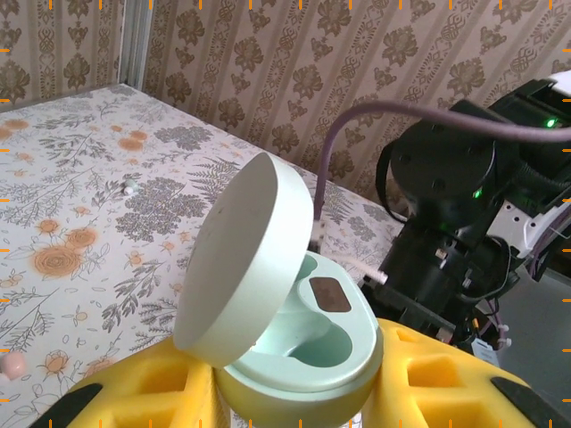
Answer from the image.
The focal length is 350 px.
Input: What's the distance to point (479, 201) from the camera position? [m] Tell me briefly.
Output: Looks like 0.204 meters.
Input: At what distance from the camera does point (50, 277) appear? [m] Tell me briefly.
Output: Maybe 0.350 meters.
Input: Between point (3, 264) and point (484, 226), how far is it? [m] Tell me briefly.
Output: Estimated: 0.440 meters.
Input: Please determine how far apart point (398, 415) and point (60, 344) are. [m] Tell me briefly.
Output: That's roughly 0.343 meters.
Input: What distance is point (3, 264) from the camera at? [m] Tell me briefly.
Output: Approximately 0.343 meters.
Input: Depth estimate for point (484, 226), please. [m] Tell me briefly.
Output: Estimated at 0.255 meters.
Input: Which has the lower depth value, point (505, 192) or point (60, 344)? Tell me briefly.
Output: Point (505, 192) is the nearer one.
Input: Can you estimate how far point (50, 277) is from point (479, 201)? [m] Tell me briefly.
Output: Around 0.391 meters, point to point.
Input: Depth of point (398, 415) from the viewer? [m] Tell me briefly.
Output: It's 0.055 meters away.
